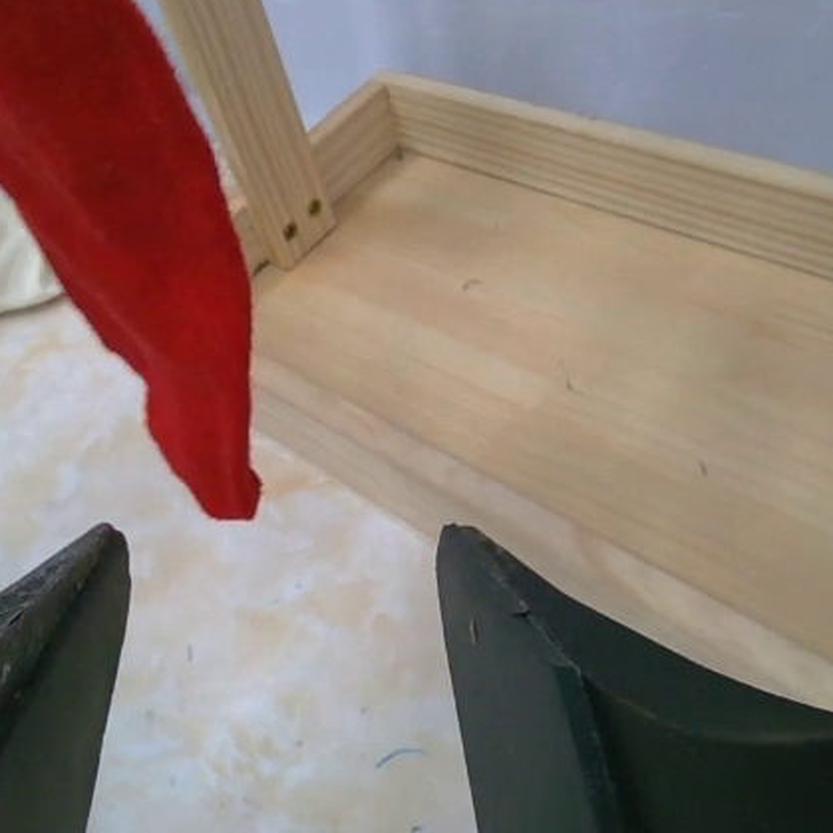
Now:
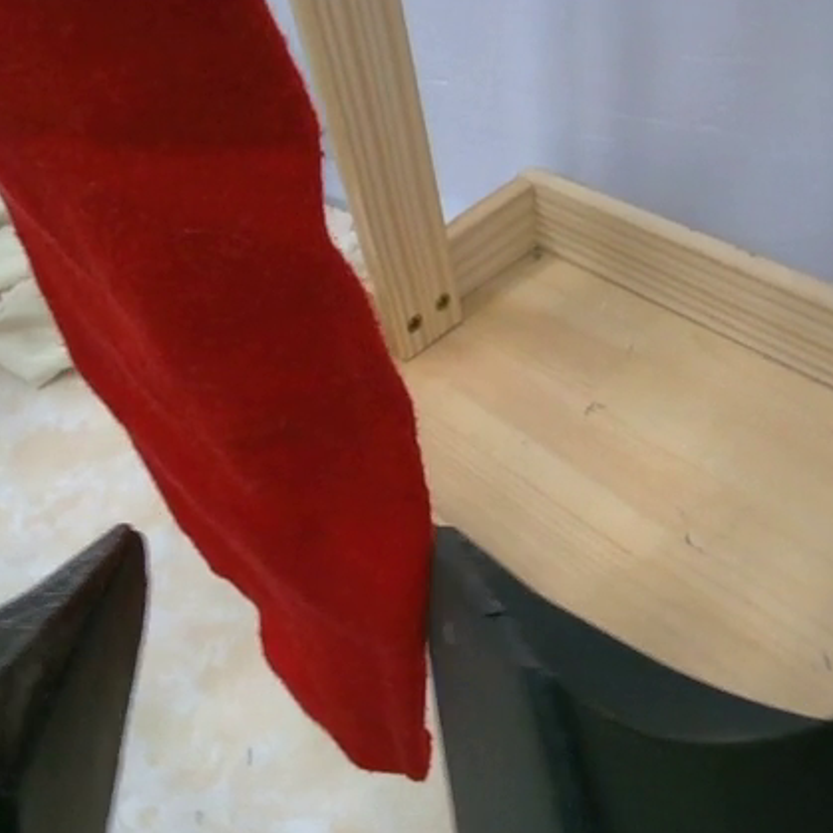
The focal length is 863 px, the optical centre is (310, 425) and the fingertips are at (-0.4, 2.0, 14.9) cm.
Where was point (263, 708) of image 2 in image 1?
[197, 608]
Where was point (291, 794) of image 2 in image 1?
[234, 677]
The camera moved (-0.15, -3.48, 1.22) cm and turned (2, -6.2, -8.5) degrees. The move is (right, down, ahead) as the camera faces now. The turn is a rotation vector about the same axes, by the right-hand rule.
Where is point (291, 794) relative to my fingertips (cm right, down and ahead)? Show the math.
In image 1: (234, 677)
Lens distortion: small
Without the rotation = (234, 677) rotated by (-2, 6.2, 8.5) degrees = (288, 701)
Shift in y = 701 - 794 = -93 px
Pixels from centre = 701 - 425 = 276 px
Depth = (focal length * move down - pixels from centre * move ahead) / shift = (863 * (-3.48) - 276 * 1.22) / (-93) = (-3003.24 - 336.72) / (-93) = -3339.96 / (-93) = 35.9 cm
Right of the camera = (x - centre x) * depth / focal length = (291 - 310) * 35.9 / 863 = -0.8 cm
Down from the camera = (y - centre y) * depth / focal length = (794 - 425) * 35.9 / 863 = 15.4 cm
Offset = (right, down, depth) - fingertips = (-0.8, 15.4, 35.9) - (-0.4, 2.0, 14.9) = (-0.4, 13.4, 21.0) cm
Is that point where the fingertips would close? no
